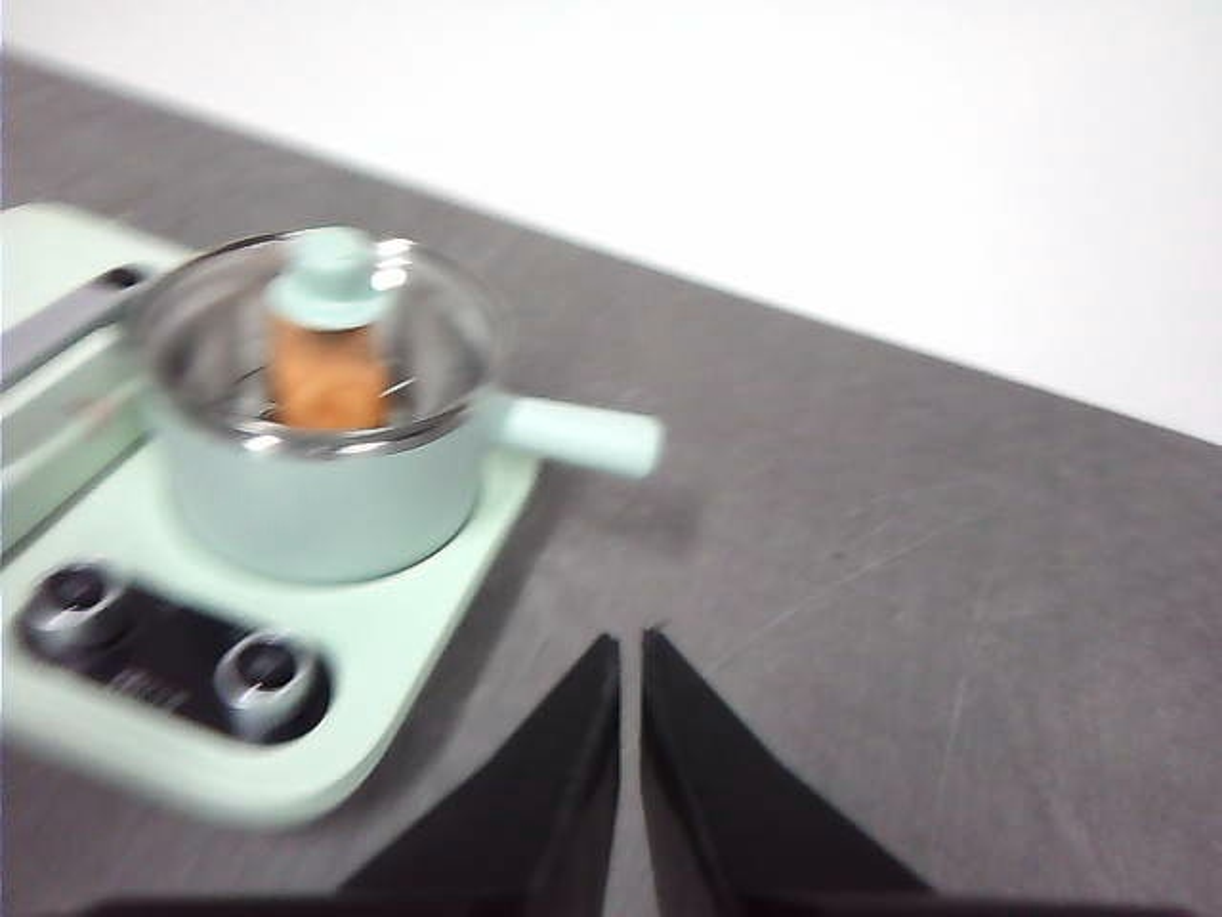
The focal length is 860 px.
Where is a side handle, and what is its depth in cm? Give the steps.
Location: (583, 438)
Edges: (494, 422), (664, 451)
Size in the image = sqrt((664 - 494)**2 + (451 - 422)**2) = 172 px
Actual size ~ 8.4 cm
Depth = focal length * actual size / size in the image = 860 * 8.4 / 172 = 42.0 cm
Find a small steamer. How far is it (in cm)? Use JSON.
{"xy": [314, 499], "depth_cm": 35.8}
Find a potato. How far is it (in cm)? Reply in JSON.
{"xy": [325, 383], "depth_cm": 38.6}
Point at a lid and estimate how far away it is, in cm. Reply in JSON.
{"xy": [329, 289], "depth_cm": 36.5}
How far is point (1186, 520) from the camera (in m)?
0.67
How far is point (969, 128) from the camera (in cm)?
66.7
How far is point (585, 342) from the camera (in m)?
0.68
